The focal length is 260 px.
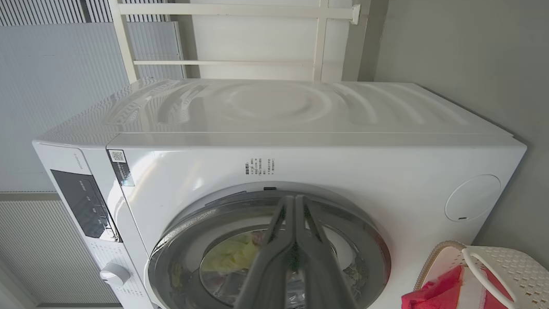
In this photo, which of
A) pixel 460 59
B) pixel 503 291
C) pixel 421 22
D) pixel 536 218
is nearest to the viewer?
pixel 503 291

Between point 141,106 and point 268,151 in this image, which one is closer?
point 268,151

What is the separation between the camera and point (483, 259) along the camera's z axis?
1.099ft

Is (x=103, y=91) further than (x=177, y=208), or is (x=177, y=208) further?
(x=103, y=91)

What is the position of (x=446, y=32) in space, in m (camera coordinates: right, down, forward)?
(0.419, -0.297, 0.595)

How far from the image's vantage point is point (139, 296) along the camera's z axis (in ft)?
1.764

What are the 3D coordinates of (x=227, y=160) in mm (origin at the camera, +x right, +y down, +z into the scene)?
(-69, 9, 376)

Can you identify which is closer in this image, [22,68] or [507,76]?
[507,76]

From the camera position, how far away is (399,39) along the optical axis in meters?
0.830

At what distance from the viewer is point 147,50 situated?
105.7cm

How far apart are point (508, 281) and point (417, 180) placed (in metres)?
0.170

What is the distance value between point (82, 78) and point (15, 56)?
0.270m

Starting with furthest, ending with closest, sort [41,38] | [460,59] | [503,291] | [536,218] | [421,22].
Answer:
[41,38] → [421,22] → [460,59] → [536,218] → [503,291]

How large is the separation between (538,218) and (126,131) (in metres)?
0.663

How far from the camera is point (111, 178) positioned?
39.0cm

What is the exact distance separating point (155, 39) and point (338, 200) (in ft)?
3.331

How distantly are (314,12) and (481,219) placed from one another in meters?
0.889

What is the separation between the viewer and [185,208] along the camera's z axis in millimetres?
420

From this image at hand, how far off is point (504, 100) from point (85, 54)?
1399 mm

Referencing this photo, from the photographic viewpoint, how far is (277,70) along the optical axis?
3.693 ft

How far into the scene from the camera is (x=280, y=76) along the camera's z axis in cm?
113.1

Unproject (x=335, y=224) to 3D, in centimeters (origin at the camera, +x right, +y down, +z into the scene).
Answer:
(9.6, 11.0, 39.2)

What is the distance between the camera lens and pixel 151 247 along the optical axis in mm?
463
